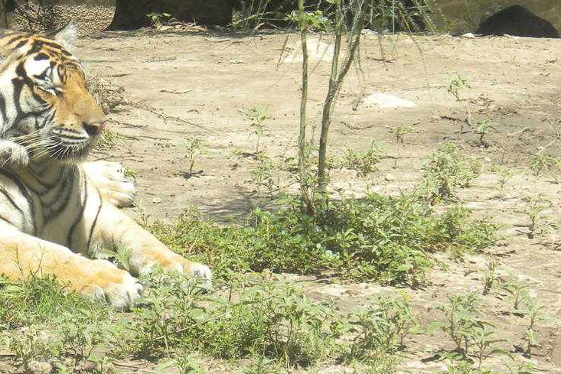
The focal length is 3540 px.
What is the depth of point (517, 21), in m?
14.640
